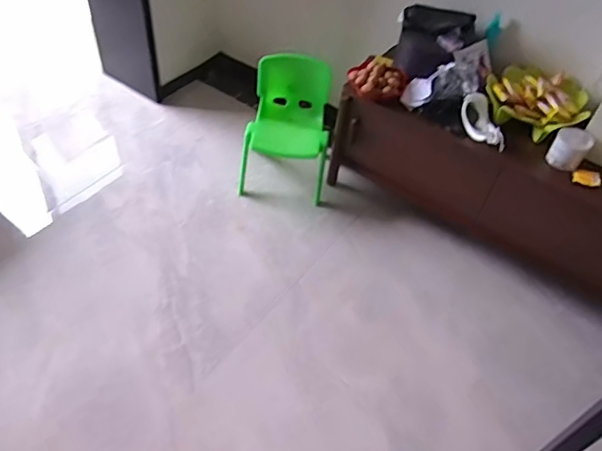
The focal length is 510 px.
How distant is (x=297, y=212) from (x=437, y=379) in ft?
2.273

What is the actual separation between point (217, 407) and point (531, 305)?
94.0 cm

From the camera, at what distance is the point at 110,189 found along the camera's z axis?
1.857 meters

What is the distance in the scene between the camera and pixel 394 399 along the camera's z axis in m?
1.349

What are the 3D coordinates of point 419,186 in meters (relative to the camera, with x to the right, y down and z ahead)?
(0.369, -0.122, 1.609)

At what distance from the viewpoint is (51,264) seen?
5.422 feet

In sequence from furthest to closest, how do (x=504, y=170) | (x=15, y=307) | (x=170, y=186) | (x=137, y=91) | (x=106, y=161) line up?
(x=106, y=161)
(x=137, y=91)
(x=170, y=186)
(x=15, y=307)
(x=504, y=170)

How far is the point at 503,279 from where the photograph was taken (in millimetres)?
1547

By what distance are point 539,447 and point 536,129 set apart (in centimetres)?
80.7

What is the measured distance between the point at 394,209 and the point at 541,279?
0.495 m

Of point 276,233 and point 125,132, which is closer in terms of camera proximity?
point 276,233

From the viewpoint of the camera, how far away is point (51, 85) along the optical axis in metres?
2.229

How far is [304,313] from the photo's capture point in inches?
58.37

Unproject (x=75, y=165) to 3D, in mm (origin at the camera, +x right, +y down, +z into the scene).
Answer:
(-1051, -278, 2346)

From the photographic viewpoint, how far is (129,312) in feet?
4.904

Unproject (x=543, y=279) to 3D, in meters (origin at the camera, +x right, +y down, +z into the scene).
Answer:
(0.698, 0.155, 1.498)

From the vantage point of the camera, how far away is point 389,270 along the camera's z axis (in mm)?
1576

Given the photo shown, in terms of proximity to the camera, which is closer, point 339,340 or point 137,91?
point 339,340

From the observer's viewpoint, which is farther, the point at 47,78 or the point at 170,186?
the point at 47,78

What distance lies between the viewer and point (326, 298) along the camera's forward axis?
1.526 meters

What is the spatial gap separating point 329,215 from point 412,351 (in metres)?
0.535

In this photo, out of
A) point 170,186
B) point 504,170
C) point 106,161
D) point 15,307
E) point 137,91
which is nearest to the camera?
point 504,170

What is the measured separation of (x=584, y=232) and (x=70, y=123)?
2.081 m
